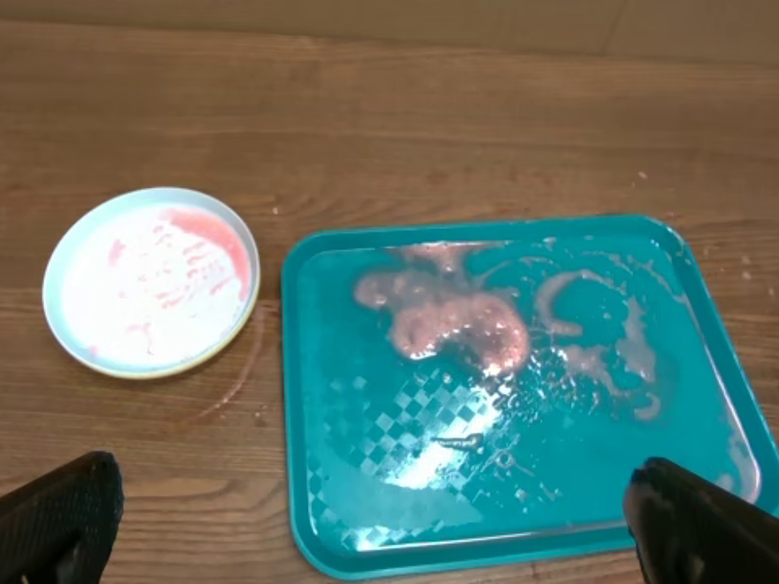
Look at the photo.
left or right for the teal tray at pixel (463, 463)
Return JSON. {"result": "right"}
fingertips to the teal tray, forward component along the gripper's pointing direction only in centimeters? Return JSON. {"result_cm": 25.7}
